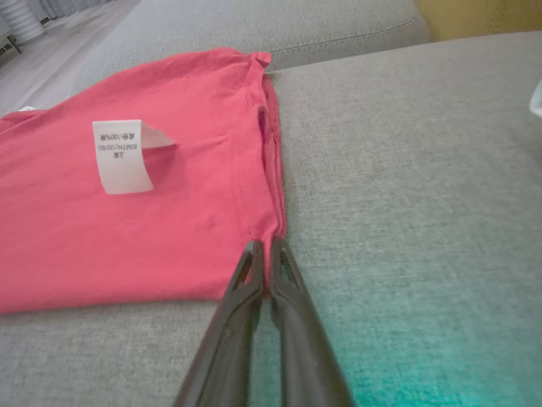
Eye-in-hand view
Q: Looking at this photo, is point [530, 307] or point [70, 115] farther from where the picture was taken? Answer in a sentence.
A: Point [70, 115] is further away.
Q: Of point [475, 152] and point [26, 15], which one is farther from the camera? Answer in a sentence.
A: That would be point [26, 15].
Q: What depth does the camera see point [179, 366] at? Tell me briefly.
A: About 8.3 centimetres from the camera.
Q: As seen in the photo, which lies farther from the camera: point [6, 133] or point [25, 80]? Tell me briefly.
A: point [25, 80]
